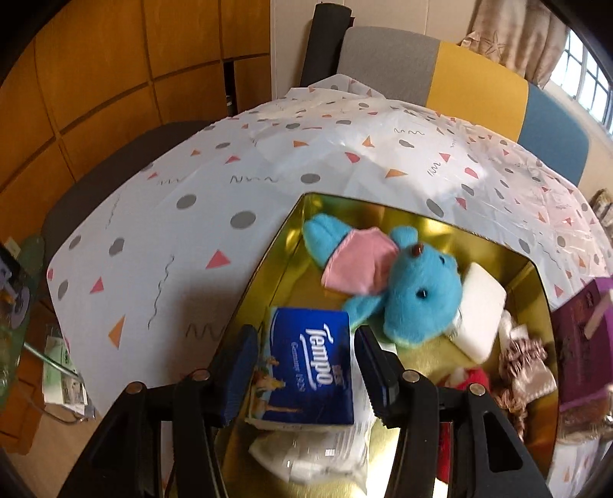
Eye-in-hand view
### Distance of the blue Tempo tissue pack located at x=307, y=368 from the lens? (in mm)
99 millimetres.

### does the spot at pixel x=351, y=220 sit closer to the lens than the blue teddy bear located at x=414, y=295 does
No.

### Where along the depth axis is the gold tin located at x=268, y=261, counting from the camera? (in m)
0.177 metres.

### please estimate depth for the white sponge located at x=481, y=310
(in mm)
170 millimetres.

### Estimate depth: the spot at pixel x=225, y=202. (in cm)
29.0 centimetres.

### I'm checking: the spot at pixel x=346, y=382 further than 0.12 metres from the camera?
No.

